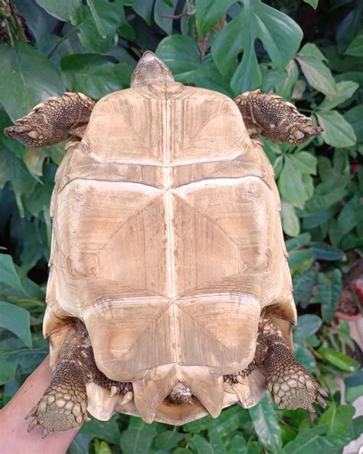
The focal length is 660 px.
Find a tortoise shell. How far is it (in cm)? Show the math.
Location: (168, 250)
Edge pixels: (161, 84), (174, 422)
Span in pixels = √((174 − 161)² + (422 − 84)²) = 338 px
Actual span ≈ 30.0 cm
Distance from the camera = focal length × actual span / span in pixels = 660 × 30.0 / 338 = 58.6 cm
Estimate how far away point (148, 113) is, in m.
0.604
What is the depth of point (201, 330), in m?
0.582
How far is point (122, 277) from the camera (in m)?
0.580
